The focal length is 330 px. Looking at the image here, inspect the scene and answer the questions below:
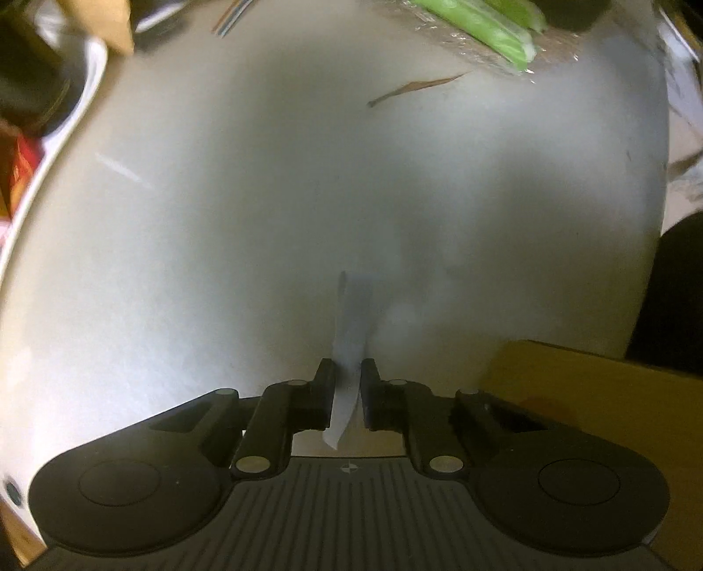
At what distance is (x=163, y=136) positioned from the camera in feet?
0.53

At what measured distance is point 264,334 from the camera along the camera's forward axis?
166 millimetres

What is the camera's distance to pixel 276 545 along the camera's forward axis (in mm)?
41

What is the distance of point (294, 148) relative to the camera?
0.17 m

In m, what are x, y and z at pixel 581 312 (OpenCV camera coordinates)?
(0.160, 0.014, 0.182)

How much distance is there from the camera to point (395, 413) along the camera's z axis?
3.87 inches

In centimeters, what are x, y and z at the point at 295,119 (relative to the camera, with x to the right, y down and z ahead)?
(-3.0, -9.9, 16.7)

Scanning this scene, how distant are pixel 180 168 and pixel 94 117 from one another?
3.96 inches

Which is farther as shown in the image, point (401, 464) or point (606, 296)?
point (606, 296)

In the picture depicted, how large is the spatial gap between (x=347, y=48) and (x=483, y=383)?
0.744 feet

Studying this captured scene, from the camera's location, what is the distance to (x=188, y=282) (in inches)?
6.40

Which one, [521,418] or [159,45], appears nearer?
[521,418]

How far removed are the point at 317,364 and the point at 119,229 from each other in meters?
0.14

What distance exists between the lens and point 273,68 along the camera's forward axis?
16.5 centimetres

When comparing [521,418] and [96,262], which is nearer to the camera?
[521,418]

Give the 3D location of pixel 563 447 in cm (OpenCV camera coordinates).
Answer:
(5.0, 3.6, 5.7)

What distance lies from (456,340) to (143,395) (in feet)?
0.61

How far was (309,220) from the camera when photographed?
0.17 metres

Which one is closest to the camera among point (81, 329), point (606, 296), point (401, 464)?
point (401, 464)

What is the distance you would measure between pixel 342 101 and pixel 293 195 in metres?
0.07

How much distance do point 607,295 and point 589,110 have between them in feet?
0.51

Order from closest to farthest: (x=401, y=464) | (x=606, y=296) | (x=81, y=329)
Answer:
(x=401, y=464) → (x=81, y=329) → (x=606, y=296)

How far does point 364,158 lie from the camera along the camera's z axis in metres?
0.17
